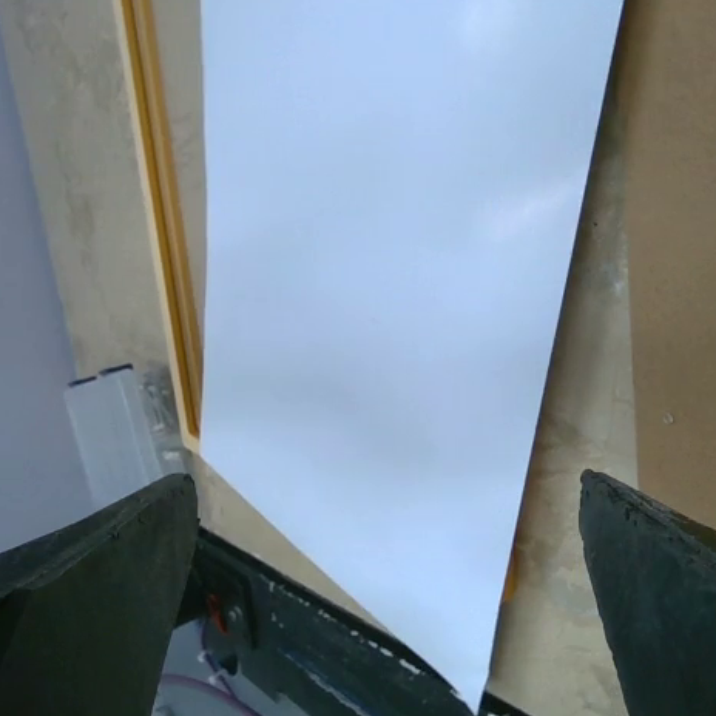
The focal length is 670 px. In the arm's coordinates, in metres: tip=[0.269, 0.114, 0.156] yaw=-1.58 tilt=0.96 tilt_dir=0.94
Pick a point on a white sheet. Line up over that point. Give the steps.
White sheet: at (401, 102)
Going straight down, the gripper lands at: (687, 364)
Error right in the image ≈ -0.148 m
Error up in the image ≈ 0.093 m
Image right, in the arm's axes = (cos(yaw), sin(yaw)) = (cos(-1.58), sin(-1.58)) = (-0.009, -1.000)
Image up, in the arm's axes = (-sin(yaw), cos(yaw)) = (1.000, -0.009)
Move = error right · image right + error up · image up = -0.148 · (-0.009, -1.000) + 0.093 · (1.000, -0.009) = (0.094, 0.147) m
New position = tip + move = (0.269, 0.114) + (0.094, 0.147) = (0.363, 0.261) m
Distance to move = √(0.094² + 0.147²) = 0.174 m
Lined up already (within 0.02 m)? 0.174 ≥ 0.02, so no
